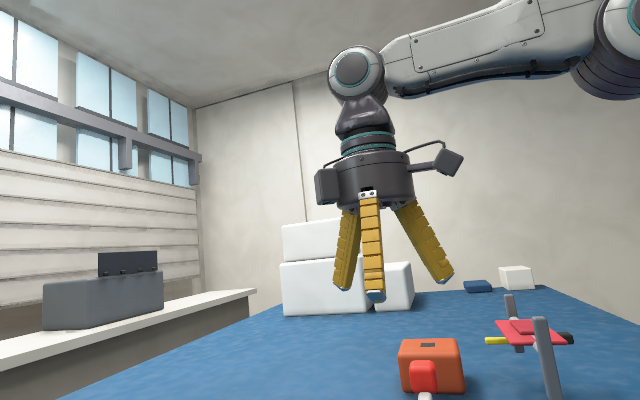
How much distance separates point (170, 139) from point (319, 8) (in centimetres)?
207.0

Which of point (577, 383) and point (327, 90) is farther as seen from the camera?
point (327, 90)

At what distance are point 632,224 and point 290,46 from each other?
336.3 cm

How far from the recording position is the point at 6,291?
6.551 feet

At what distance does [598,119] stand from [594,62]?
336.3cm

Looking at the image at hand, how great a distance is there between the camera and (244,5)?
2645mm

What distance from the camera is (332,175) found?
0.350m

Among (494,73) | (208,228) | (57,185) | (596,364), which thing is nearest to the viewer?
(494,73)

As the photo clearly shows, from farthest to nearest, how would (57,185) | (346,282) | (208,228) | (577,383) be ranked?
(208,228)
(57,185)
(577,383)
(346,282)

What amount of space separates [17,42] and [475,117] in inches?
147.37

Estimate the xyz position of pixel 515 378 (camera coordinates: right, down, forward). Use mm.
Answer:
(460, 420, 772)

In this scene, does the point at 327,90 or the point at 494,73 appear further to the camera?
the point at 327,90

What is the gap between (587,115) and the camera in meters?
2.857

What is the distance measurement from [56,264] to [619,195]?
14.340ft

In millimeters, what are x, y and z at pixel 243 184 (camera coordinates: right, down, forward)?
(-902, -183, 3862)

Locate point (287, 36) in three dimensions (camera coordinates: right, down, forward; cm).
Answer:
(-30.5, -153.6, 307.8)

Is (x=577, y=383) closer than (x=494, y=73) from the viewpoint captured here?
No

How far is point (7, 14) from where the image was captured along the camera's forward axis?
7.503 ft

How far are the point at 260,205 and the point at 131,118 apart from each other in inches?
60.52

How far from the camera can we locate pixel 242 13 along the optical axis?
2.729 meters

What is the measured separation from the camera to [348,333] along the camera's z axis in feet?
4.420

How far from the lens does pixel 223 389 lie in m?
0.902

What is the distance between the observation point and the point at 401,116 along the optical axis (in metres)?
3.390
